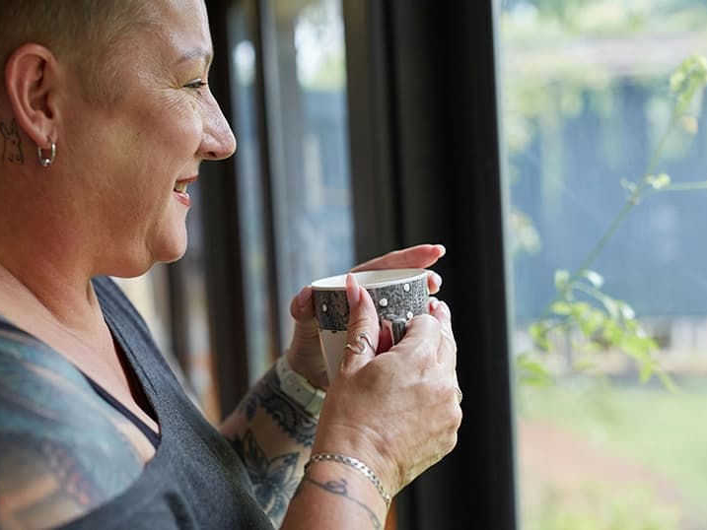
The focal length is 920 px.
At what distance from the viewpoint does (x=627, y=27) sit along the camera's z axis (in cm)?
114

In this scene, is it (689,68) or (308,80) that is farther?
(308,80)

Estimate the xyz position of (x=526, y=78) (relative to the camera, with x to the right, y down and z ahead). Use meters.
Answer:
(0.25, -0.27, 1.30)

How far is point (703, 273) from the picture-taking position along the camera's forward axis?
108 centimetres

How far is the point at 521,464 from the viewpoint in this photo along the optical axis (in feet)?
4.53

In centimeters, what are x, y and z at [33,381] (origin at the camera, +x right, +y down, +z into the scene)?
(-24, 9, 69)

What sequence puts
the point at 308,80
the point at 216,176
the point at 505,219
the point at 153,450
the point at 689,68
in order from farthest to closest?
the point at 216,176 → the point at 308,80 → the point at 505,219 → the point at 689,68 → the point at 153,450

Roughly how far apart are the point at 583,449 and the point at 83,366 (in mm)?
787

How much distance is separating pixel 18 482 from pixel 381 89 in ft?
2.83

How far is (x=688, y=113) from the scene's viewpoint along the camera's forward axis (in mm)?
1064

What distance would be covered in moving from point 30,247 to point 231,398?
1.93 meters

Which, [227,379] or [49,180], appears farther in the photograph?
[227,379]

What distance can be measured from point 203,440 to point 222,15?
1967mm

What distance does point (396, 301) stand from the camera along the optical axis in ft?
2.96

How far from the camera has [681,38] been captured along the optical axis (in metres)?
1.06

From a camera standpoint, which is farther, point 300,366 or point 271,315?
point 271,315

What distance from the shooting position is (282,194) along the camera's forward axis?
2.46 metres

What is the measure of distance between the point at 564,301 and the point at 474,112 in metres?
0.30

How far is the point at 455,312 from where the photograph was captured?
137cm

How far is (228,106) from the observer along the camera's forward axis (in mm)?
2659

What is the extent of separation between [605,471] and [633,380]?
16 centimetres

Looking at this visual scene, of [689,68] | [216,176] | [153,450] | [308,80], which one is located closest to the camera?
[153,450]

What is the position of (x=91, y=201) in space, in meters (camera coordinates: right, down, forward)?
(-0.24, -0.06, 0.85)
